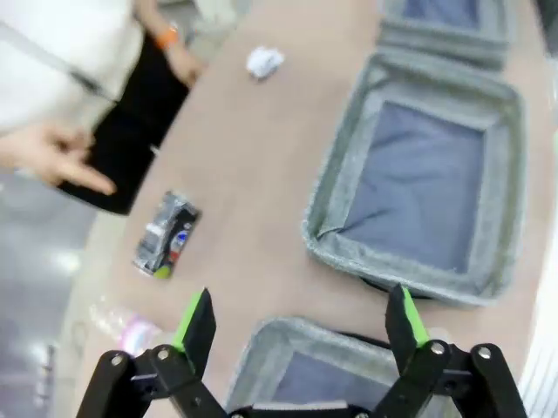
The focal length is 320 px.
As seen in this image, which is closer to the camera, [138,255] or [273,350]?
[273,350]

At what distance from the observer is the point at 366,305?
1.129ft

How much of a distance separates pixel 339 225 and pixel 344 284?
0.226ft

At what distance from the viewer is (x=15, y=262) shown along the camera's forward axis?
165.0 cm

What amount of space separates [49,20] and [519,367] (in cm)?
78.2

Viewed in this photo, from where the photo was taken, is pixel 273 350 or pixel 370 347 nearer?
pixel 370 347

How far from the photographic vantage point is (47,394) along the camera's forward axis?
4.397 ft

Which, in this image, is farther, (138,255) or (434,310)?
(138,255)

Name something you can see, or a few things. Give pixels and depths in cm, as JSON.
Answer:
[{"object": "dark can", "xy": [166, 235], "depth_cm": 38.5}, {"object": "paper ball", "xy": [263, 62], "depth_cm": 46.3}]

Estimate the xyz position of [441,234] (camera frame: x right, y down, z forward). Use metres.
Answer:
(0.188, 0.025, 0.341)

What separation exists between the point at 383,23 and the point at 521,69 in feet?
0.860

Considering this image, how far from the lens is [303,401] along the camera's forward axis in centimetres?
31.9

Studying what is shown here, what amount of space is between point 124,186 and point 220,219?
31.1cm

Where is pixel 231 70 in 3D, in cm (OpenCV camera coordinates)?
(-8.9, -24.7, 50.6)

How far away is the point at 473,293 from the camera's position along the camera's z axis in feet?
0.983

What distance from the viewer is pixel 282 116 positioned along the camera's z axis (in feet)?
1.478

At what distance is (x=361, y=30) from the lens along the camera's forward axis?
47.9cm

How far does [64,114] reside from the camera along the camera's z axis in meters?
0.401
